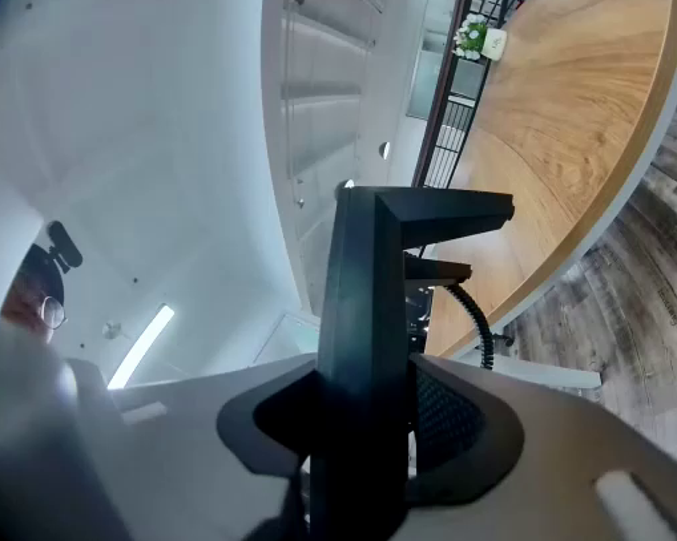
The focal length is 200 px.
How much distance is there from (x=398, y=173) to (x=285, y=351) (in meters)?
5.515

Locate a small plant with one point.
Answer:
[478, 39]

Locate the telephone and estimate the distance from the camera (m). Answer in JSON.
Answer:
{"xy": [361, 356], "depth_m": 0.093}

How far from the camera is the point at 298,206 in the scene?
11.971 feet

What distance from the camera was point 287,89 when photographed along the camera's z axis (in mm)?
2314

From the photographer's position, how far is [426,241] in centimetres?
12.5

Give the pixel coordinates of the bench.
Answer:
[583,93]

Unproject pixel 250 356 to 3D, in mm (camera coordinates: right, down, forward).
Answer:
(-1346, 1304, 2891)

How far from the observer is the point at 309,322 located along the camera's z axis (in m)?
3.234

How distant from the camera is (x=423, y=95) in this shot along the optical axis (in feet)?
12.365

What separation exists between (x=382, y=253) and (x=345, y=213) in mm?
33

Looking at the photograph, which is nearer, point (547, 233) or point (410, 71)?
point (547, 233)

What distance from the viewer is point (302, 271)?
296.1 cm

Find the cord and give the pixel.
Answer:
(475, 311)

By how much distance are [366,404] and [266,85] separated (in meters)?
1.882

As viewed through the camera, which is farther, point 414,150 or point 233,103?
point 414,150

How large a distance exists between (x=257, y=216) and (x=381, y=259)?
234.3 cm

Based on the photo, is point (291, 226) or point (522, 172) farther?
point (291, 226)

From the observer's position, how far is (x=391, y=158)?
519.6 centimetres

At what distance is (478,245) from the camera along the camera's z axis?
398 mm

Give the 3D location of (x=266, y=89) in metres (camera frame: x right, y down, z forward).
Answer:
(-0.598, -1.341, 1.175)
